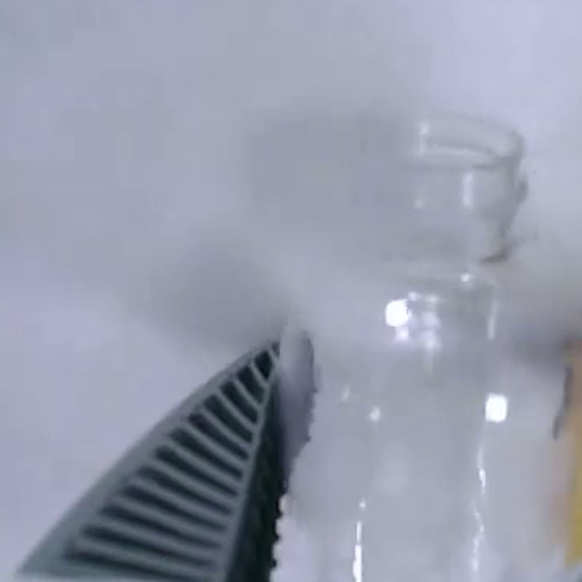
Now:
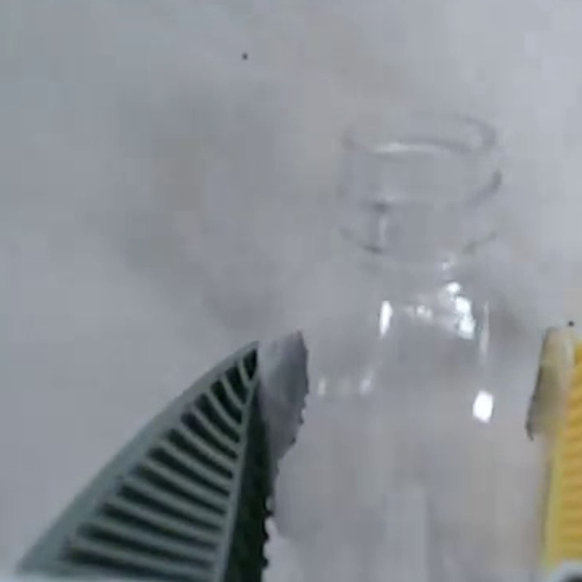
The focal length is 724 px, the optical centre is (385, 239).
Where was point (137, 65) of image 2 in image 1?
out of view
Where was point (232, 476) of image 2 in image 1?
on the gripper
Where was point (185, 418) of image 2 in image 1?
on the gripper
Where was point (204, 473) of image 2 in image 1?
on the gripper
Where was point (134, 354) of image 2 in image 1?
out of view
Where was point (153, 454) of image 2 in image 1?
on the gripper
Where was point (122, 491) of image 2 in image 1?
on the gripper
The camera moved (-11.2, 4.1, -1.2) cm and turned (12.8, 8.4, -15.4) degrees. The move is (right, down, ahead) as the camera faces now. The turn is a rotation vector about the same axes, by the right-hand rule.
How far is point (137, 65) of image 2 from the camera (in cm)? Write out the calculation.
Same point in image 1: out of view, so can't triangulate
Depth ~ 11.5 cm
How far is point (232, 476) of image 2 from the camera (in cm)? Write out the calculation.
Same point in image 1: it moves with the camera, so can't triangulate
Depth ~ 10.7 cm
